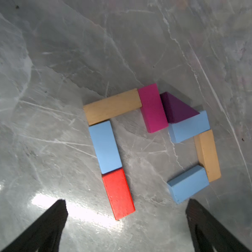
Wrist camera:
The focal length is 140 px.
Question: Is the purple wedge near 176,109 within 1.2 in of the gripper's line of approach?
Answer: Nope.

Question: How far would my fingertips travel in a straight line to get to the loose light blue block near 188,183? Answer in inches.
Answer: About 5.9 in.

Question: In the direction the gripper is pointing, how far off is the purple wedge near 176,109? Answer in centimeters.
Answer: About 11.8 cm.

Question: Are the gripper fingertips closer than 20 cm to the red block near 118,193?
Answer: Yep.

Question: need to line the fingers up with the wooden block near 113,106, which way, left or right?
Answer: Left.

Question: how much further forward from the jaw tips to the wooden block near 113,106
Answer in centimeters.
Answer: About 11.5 cm.

